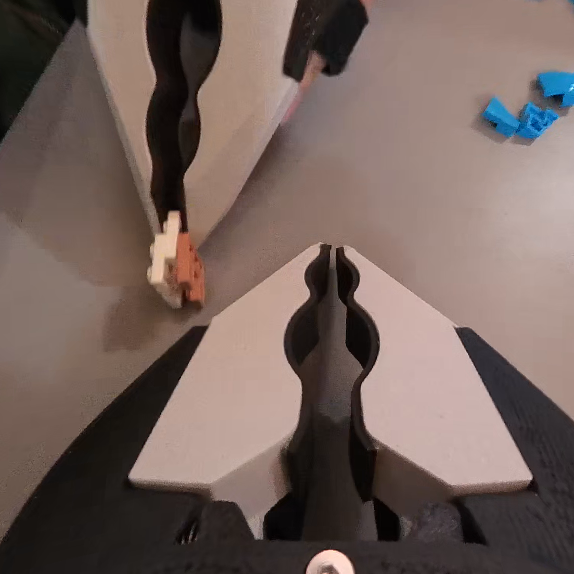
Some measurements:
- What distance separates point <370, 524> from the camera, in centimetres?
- 13.0 cm
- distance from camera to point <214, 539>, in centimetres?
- 5.9 cm
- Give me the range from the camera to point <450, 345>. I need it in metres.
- 0.087 m
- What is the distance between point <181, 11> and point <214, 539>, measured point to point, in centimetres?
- 13.8 cm
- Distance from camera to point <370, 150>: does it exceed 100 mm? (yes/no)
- yes
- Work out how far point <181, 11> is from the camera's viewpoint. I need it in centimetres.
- 13.0 cm
